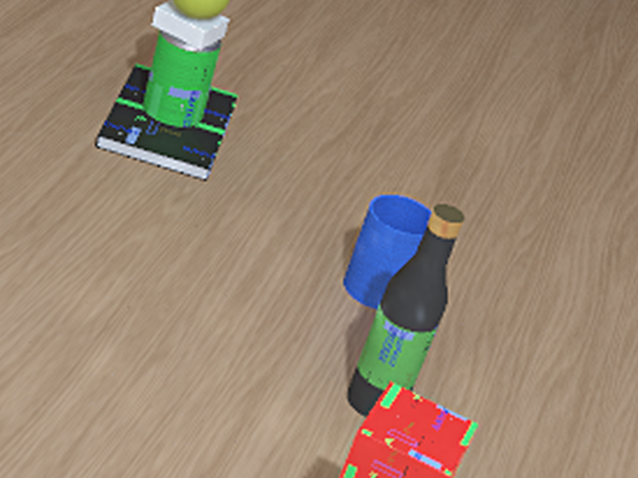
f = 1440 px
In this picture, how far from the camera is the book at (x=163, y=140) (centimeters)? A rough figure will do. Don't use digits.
One hundred seventy-two centimetres.

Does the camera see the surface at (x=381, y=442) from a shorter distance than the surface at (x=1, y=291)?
Yes.

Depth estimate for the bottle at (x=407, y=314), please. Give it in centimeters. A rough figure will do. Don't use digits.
One hundred thirty-five centimetres.

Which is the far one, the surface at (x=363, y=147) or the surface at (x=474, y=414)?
The surface at (x=363, y=147).

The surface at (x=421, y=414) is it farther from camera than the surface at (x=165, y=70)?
No.

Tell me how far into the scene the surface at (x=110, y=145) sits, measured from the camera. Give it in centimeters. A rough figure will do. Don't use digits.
One hundred sixty-nine centimetres.

